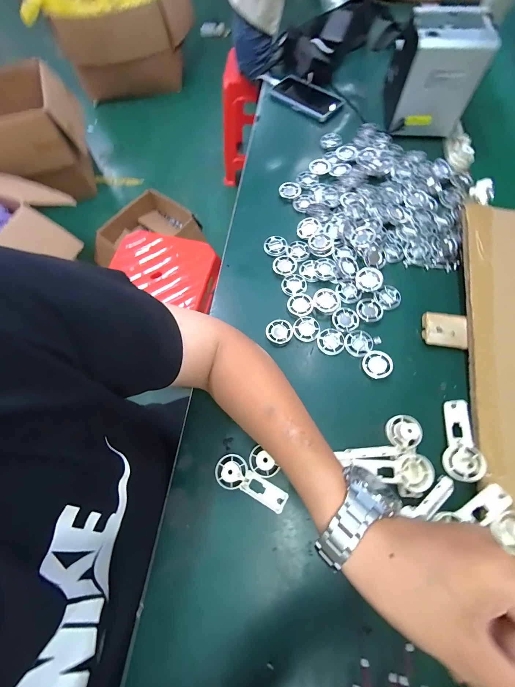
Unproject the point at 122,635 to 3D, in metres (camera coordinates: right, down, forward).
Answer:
(-0.147, 0.318, 0.304)

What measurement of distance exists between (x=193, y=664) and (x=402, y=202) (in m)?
0.70

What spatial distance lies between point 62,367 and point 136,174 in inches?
72.49

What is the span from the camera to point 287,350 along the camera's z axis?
423mm

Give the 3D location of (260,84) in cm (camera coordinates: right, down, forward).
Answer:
(0.7, -65.3, 70.5)

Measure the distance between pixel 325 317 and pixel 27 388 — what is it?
0.37 meters

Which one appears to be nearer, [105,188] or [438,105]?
[438,105]

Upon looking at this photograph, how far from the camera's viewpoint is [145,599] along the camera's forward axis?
1.043ft

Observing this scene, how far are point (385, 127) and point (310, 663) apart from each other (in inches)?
34.44

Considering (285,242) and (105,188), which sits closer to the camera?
(285,242)

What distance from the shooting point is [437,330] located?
403 millimetres

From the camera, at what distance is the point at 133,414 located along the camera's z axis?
293 millimetres

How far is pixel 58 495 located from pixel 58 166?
163.1cm

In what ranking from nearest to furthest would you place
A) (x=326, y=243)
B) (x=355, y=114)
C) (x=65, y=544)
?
(x=65, y=544) → (x=326, y=243) → (x=355, y=114)

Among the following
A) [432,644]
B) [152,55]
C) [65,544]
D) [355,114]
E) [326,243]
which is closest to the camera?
[432,644]

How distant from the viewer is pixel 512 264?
0.48 meters

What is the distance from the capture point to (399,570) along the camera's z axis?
0.18 m

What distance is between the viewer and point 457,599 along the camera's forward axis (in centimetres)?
16.3

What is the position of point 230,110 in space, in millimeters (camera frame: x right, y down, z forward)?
(-123, -1046, 1255)

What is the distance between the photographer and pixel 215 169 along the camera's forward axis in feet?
5.16

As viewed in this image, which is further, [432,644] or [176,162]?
[176,162]

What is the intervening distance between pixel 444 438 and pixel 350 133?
0.65 metres

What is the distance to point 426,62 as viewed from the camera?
1.559 feet
